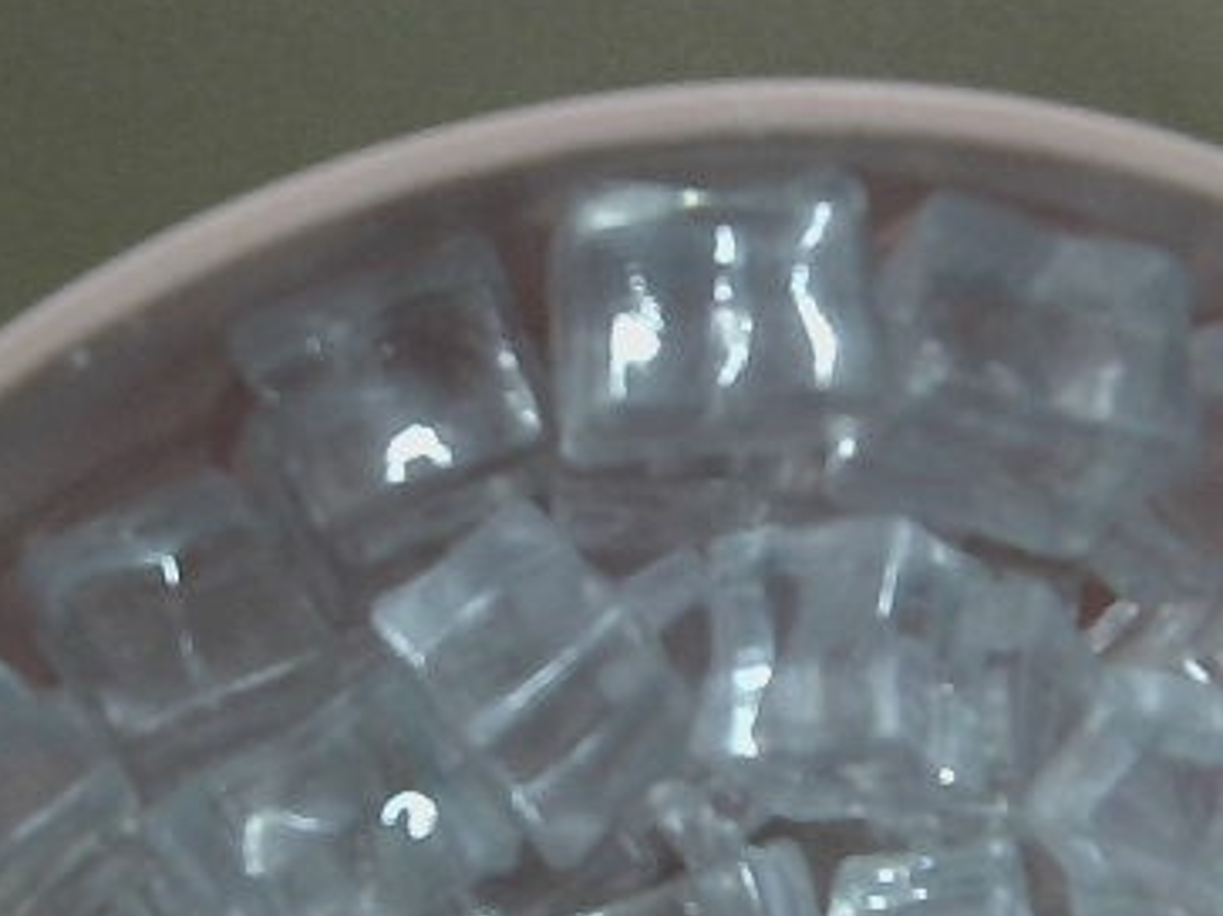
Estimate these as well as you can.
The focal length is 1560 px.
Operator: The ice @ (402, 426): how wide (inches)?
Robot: I'd put it at 1.0in.
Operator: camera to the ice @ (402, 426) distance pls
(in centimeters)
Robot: The ice @ (402, 426) sits about 13.2cm away.
